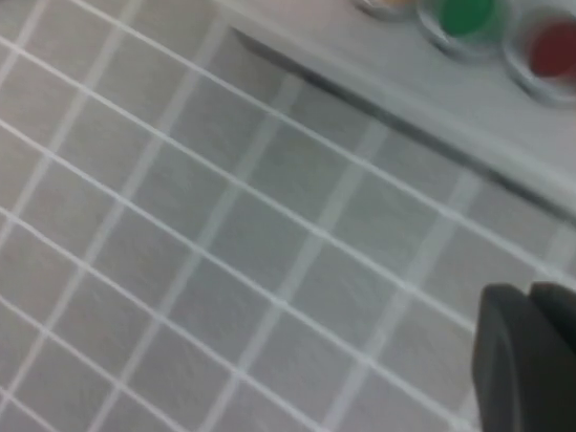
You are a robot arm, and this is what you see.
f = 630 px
Find the depth of the spot at column 379, row 39.
Options: 0.422 m | 0.247 m

0.247 m

So how far is the spot at column 389, row 277 from the spot at column 105, row 180?
Options: 0.081 m | 0.299 m | 0.573 m | 0.156 m

0.156 m

please estimate depth for the spot at column 105, row 180
Options: 0.334 m | 0.226 m | 0.103 m | 0.152 m

0.334 m

How much distance separates the camera from the spot at column 454, row 309?
Options: 0.295 m | 0.556 m

0.295 m

The spot at column 219, row 308: less than 0.4 m from camera?
Options: Yes | No

Yes

Camera distance of the spot at column 73, row 371?
Options: 2.124 m | 1.139 m | 0.327 m | 0.610 m

0.327 m

What's the depth to the spot at column 295, row 282?
Options: 0.819 m | 0.191 m | 0.504 m | 0.310 m

0.310 m

Can you tell how far the spot at column 389, row 277 is from the camera?
Options: 0.302 m | 0.149 m

0.302 m

